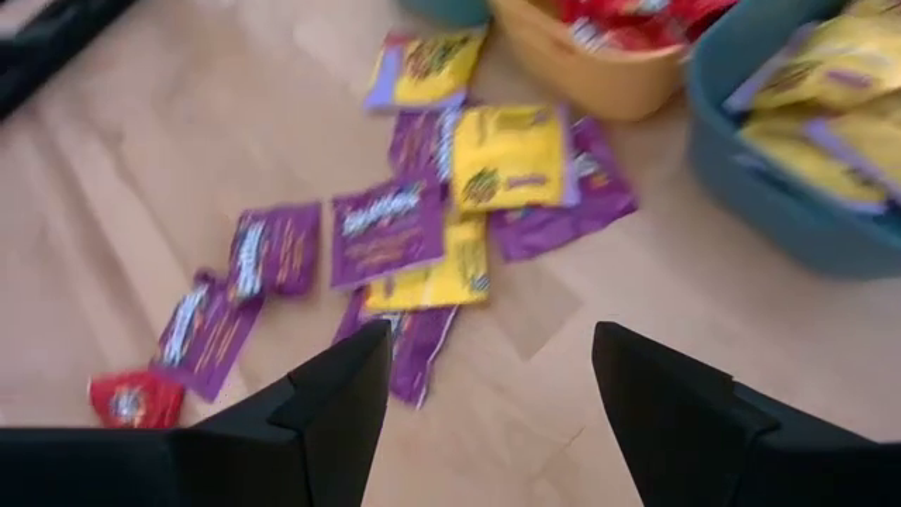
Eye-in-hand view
Q1. If this image loads line by line from the top down, which of the yellow packet at 508,161 or the red packet at 135,399 appears on screen first?
A1. the yellow packet

Q2. Which way should the gripper move sideways to back away from the purple candy packet at 207,328, left or right, from the camera's view?
A2. right

Q3. Should I advise someone starting from the red packet at 135,399 to search to the right in the image for the yellow packet at 508,161?
A3. yes

Q4. Would the teal plastic bin at 842,244 be cut away before the middle if you cropped the photo bit by bit from its left side?
A4. no

